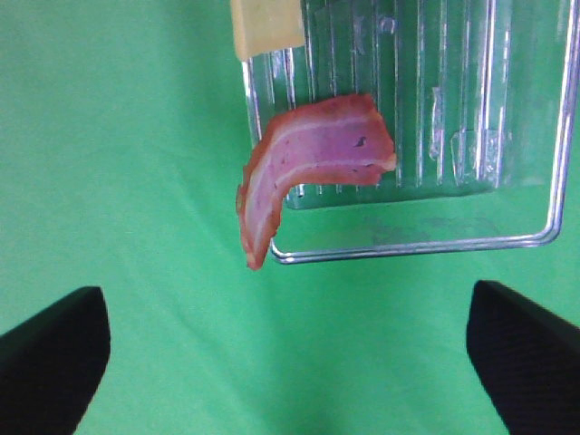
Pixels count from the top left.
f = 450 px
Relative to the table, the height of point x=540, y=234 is 49 millimeters.
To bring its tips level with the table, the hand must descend 136 millimeters.
